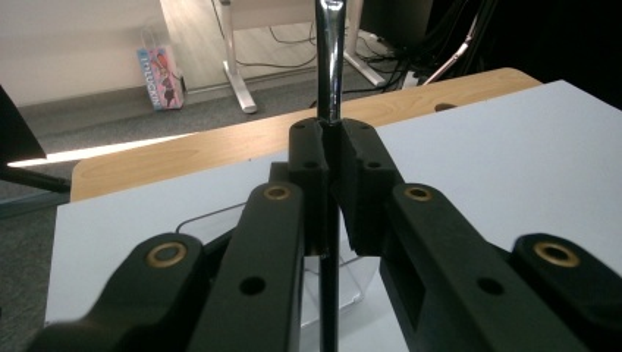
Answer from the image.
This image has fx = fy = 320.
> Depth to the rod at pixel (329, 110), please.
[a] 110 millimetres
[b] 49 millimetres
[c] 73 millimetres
[a] 110 millimetres
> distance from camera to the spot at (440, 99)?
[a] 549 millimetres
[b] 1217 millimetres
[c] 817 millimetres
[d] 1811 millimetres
[a] 549 millimetres
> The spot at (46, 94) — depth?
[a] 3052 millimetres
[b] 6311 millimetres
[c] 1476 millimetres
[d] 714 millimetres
[c] 1476 millimetres
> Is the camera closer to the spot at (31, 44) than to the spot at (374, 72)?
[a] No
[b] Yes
[b] Yes
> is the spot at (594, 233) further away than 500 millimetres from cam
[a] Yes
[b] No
[b] No
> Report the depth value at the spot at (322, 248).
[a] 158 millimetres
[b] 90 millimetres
[b] 90 millimetres
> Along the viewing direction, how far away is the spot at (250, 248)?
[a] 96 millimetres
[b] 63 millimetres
[b] 63 millimetres
